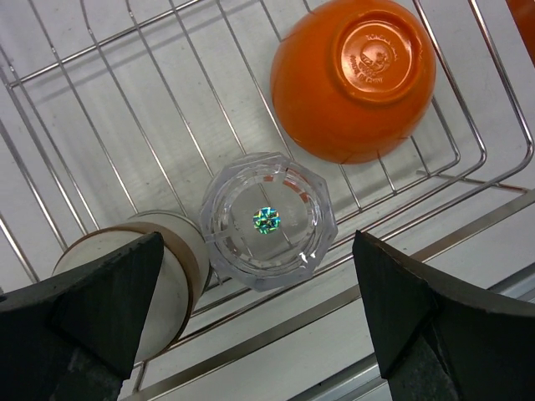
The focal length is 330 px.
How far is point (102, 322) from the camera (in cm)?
9.8
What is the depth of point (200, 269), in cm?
18.8
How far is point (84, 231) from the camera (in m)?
0.253
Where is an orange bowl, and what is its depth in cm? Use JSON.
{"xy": [354, 70], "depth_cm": 18.9}
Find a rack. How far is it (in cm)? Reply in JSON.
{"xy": [428, 175], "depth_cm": 26.3}
